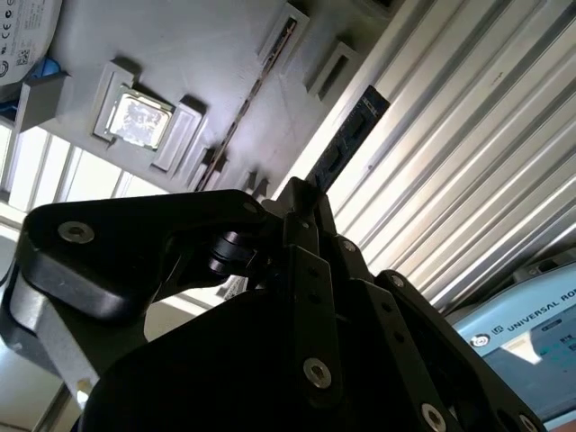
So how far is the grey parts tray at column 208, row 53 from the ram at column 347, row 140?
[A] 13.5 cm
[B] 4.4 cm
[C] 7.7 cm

A

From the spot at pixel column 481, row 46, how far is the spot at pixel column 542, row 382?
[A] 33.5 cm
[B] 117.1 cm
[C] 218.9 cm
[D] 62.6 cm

A

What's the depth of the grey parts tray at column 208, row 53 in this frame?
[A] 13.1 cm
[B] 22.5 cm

B

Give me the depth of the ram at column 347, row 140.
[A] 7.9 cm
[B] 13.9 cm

B

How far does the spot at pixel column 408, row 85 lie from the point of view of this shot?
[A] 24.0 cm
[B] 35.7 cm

A

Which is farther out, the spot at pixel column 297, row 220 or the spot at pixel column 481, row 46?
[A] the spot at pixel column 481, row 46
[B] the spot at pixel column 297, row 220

A

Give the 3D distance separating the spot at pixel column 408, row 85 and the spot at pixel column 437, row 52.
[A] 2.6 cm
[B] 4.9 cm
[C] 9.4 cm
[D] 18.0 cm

A

